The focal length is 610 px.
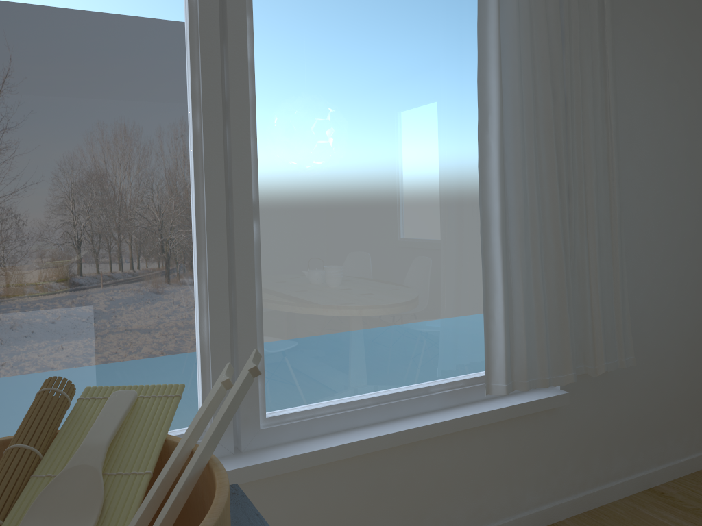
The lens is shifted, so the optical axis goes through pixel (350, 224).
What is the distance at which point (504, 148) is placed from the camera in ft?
7.66

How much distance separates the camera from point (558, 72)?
238 cm

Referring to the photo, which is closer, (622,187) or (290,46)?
(290,46)

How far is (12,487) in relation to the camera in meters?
0.59

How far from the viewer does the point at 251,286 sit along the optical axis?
1.97 meters

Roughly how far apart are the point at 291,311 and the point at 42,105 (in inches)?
38.8

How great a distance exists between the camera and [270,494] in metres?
1.94

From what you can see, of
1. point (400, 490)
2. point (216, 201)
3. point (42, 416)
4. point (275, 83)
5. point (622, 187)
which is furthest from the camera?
point (622, 187)

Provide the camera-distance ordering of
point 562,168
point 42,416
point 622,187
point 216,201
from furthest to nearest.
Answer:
point 622,187, point 562,168, point 216,201, point 42,416

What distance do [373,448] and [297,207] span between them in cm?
86

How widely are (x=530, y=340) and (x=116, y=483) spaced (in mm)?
1956

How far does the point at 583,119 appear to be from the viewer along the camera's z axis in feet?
8.16

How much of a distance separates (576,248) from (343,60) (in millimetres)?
1204

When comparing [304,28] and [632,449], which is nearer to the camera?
[304,28]

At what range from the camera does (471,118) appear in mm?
2418

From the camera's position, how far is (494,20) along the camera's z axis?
227cm

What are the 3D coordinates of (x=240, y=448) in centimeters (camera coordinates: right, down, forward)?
(-36, 72, 196)

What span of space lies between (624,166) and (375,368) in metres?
1.46

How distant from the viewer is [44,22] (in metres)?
1.71

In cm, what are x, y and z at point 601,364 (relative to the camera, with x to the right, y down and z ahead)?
(101, 57, 245)

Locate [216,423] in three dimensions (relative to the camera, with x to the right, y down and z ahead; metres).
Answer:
(-0.13, 0.19, 0.59)

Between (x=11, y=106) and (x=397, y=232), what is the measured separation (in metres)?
1.31

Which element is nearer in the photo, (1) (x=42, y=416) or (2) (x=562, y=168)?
(1) (x=42, y=416)
